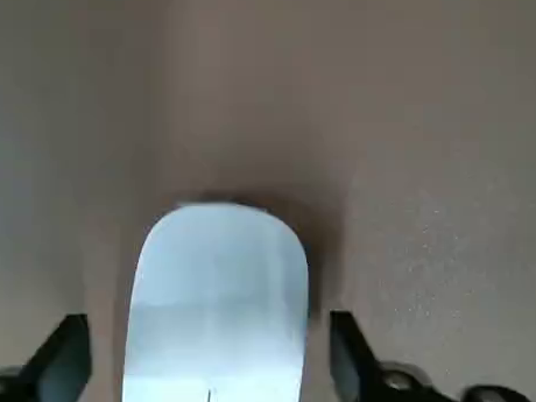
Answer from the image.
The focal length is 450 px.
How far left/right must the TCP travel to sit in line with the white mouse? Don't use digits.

Right by two millimetres.

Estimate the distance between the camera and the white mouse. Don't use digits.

One hundred forty-four millimetres.

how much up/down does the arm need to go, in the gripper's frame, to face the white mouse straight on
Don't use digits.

Down by two millimetres.

